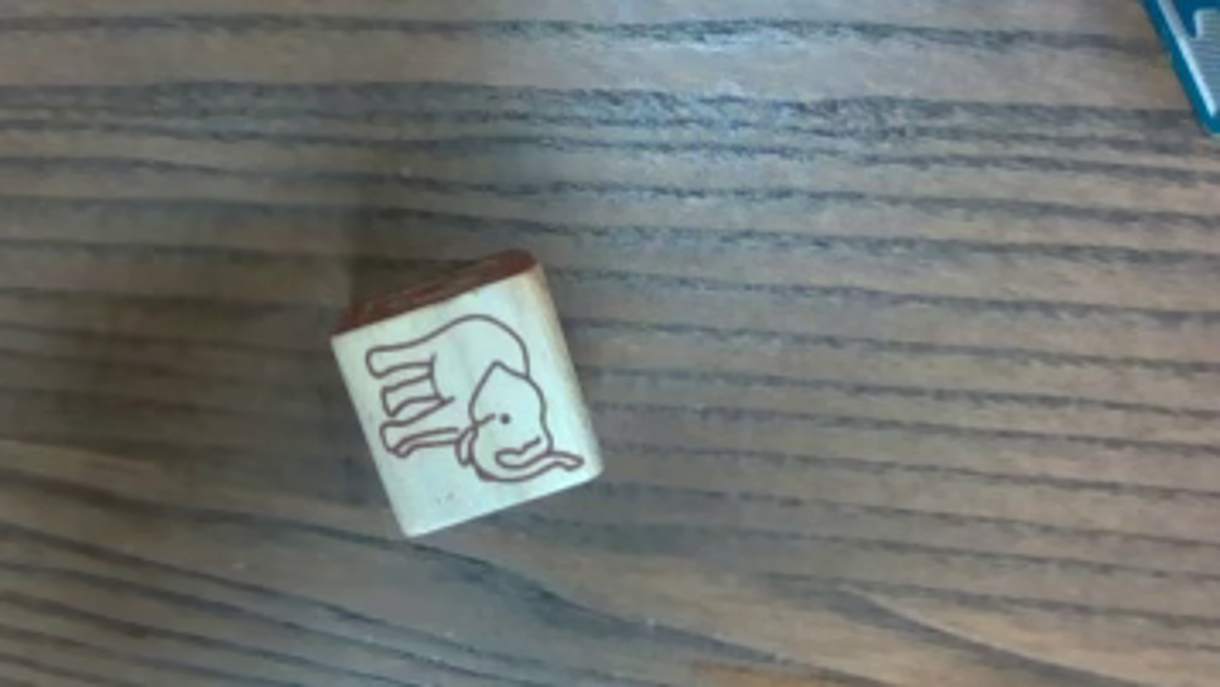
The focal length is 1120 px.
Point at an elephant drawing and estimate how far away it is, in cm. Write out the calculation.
Location: (486, 422)
Opposite edges: (439, 328), (492, 480)
Apparent span = sqrt((492 - 439)^2 + (480 - 328)^2) = 161 px
Physical span ≈ 2.2 cm
Depth = focal length * physical span / apparent span = 1120 * 2.2 / 161 = 15.3 cm
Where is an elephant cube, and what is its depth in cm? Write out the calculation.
Location: (456, 364)
Opposite edges: (429, 286), (503, 507)
Apparent span = sqrt((503 - 429)^2 + (507 - 286)^2) = 233 px
Physical span ≈ 3.2 cm
Depth = focal length * physical span / apparent span = 1120 * 3.2 / 233 = 15.4 cm
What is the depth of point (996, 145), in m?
0.17
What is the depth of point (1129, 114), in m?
0.17
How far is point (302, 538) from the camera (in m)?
0.19
